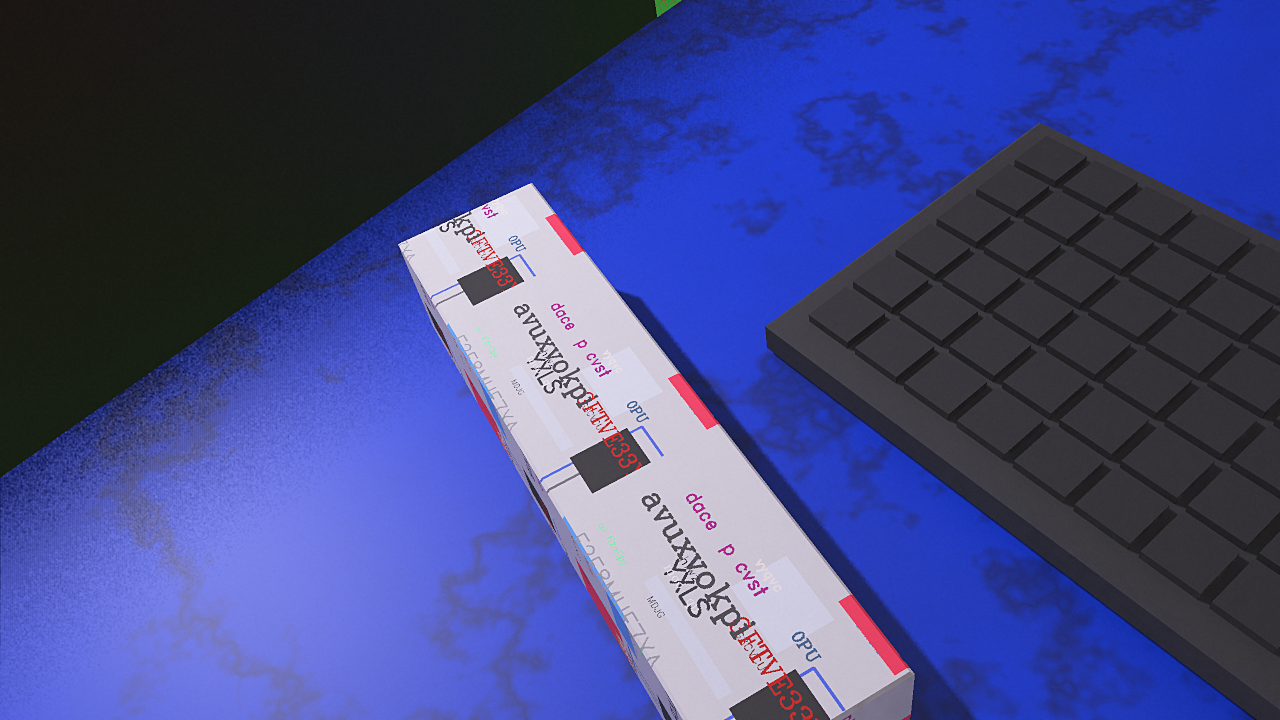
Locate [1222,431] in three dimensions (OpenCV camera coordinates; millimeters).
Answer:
(152, 19, 292)

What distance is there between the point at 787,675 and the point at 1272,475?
0.139m

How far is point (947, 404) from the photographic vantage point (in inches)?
12.22

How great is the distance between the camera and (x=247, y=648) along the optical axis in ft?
1.023

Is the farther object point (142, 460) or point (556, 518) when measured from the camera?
point (142, 460)

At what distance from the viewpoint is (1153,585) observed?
0.889 ft

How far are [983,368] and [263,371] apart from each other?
0.234 meters

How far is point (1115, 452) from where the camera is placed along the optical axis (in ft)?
0.966

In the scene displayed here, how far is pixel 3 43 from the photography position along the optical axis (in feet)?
2.047

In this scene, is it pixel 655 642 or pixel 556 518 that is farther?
pixel 556 518

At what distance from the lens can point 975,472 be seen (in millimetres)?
299

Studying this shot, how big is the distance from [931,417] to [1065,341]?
4.6 cm

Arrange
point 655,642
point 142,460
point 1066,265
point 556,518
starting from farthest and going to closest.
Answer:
point 142,460
point 1066,265
point 556,518
point 655,642

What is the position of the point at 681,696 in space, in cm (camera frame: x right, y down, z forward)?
(0.9, 7.3, 24.2)

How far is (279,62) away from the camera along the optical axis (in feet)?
2.464

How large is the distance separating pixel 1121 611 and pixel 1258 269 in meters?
0.117

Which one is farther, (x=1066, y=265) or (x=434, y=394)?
(x=434, y=394)

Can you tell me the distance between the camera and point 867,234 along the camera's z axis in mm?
381

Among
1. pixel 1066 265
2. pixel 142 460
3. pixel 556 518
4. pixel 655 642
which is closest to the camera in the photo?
pixel 655 642

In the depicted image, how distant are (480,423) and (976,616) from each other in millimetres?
158

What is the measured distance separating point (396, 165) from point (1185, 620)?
711 millimetres

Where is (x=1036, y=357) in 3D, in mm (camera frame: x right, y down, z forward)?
(112, -1, 317)

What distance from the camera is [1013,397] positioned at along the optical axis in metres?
0.312
